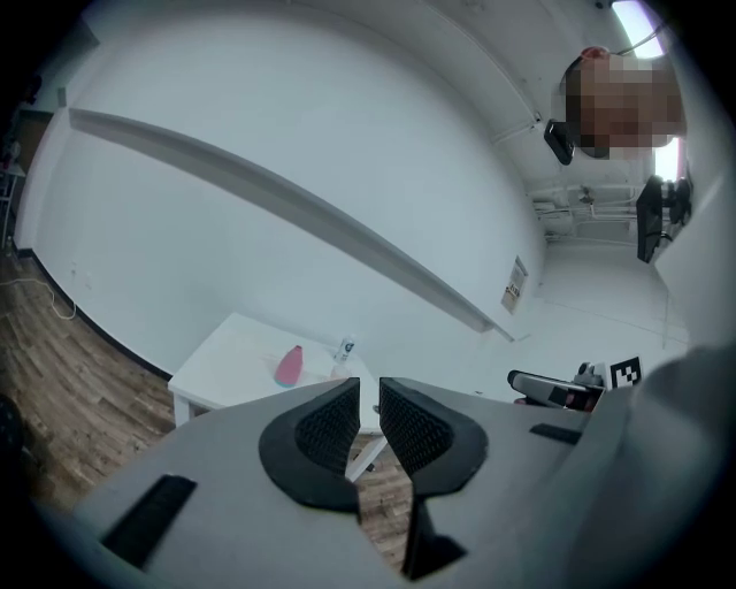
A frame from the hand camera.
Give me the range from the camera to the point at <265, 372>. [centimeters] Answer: 54.0 centimeters
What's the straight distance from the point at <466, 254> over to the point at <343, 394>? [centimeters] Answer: 136.6 centimeters
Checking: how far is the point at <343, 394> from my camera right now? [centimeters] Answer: 9.2 centimeters
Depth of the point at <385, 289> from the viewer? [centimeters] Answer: 115.9 centimeters
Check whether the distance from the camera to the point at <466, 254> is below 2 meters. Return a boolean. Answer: True
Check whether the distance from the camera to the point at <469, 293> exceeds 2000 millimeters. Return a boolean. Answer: False
